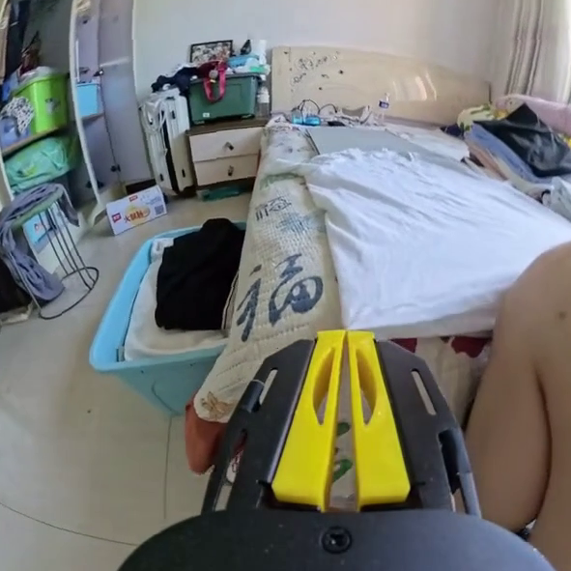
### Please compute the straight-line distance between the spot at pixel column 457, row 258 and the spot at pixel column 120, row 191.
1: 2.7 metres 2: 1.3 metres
1: 2.7 metres

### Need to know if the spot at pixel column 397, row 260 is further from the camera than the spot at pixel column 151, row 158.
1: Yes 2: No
2: No

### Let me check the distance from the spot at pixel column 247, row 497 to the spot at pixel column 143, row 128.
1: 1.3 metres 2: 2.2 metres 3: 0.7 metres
2: 2.2 metres

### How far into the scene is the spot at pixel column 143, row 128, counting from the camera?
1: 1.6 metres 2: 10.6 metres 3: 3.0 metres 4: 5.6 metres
1: 1.6 metres

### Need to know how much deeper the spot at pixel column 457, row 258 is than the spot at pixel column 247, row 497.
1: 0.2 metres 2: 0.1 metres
1: 0.2 metres

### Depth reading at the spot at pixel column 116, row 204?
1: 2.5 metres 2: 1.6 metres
2: 1.6 metres

